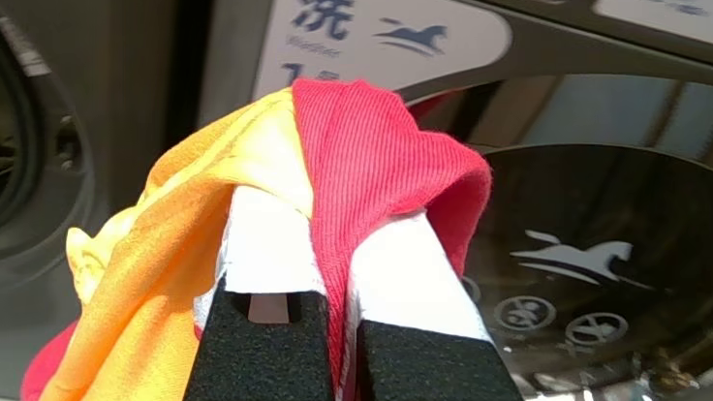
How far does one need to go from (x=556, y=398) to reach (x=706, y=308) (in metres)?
0.171

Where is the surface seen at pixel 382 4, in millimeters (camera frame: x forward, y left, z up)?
(388, -15, 123)

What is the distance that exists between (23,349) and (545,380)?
64.2 cm

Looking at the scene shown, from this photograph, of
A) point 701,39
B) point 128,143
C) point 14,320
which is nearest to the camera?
point 701,39

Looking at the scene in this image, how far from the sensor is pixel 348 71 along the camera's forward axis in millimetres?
425

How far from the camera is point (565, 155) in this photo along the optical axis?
47.5 centimetres

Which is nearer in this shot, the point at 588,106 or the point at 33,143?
the point at 588,106

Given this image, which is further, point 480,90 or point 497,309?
point 497,309

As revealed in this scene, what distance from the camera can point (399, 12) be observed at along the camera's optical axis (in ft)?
1.278

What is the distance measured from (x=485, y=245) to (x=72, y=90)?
373 mm

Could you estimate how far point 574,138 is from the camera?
461 mm

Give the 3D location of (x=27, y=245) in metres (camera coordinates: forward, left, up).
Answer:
(0.672, 0.378, -0.053)

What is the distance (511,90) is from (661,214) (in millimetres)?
192

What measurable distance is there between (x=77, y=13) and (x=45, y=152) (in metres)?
0.211

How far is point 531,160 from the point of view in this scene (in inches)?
18.87

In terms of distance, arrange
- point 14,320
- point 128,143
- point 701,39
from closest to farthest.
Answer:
point 701,39
point 128,143
point 14,320

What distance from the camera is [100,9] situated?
0.430m

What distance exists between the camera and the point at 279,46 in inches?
16.50

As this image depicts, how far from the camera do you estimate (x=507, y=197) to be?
513mm

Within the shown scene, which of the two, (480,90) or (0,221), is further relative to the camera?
(0,221)

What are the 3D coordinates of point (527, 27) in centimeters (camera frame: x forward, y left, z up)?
(39.1, -10.3, 10.6)

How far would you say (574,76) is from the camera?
41.6 cm

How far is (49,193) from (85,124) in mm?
151
